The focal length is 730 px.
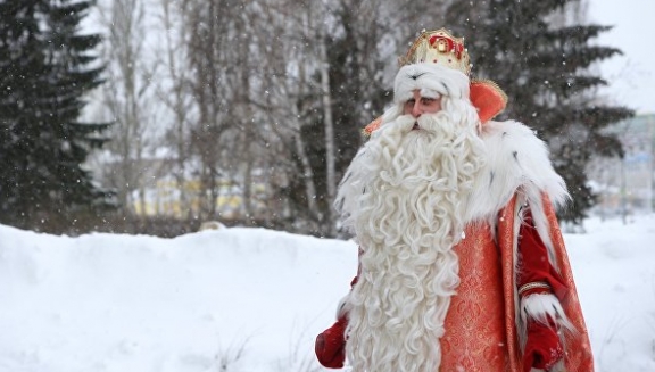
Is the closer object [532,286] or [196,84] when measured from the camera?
[532,286]

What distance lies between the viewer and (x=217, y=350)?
6.01 metres

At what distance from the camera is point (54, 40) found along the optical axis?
55.3ft

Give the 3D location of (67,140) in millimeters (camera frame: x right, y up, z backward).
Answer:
(-5963, 1044, -16600)

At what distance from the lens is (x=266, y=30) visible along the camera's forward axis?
1448 centimetres

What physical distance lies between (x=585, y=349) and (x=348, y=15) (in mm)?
12152

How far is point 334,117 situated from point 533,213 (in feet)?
38.5

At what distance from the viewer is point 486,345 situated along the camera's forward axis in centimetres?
250

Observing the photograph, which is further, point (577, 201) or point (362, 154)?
point (577, 201)

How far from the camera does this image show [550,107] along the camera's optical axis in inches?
585

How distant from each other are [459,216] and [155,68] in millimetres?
21252

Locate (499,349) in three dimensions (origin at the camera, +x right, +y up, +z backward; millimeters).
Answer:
(595, -566, -2525)

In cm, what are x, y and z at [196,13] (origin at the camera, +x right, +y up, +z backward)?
(-298, 393, -1646)

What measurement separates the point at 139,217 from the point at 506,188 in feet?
52.8

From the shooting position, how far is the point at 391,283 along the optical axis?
2.59 meters

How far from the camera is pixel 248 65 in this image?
14.6 meters

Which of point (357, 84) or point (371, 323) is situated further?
point (357, 84)

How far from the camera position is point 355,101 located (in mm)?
14025

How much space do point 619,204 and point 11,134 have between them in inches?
2200

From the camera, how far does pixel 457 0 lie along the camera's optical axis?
1484 centimetres

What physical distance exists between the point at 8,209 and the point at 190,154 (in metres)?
4.21
